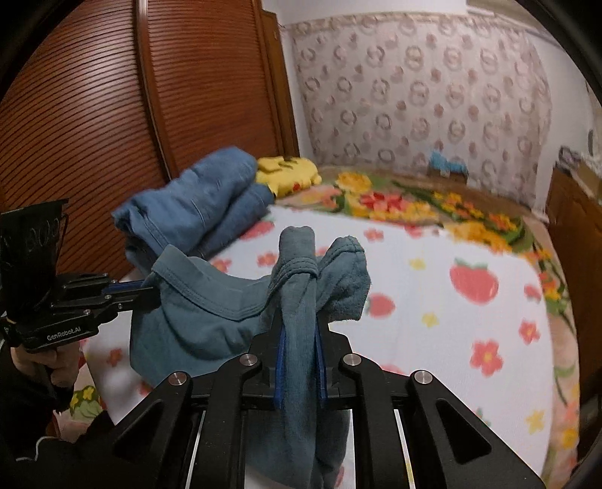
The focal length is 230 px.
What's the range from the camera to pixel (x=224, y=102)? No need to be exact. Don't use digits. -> Ninety-one centimetres
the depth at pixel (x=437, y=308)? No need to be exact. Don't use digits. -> Twenty-four centimetres
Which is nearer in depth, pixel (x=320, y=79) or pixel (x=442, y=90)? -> Pixel (x=442, y=90)
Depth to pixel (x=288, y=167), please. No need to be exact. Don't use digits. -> One hundred twenty centimetres
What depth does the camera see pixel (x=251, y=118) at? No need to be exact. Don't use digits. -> One hundred eight centimetres
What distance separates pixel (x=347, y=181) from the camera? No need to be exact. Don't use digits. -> One hundred thirty-two centimetres
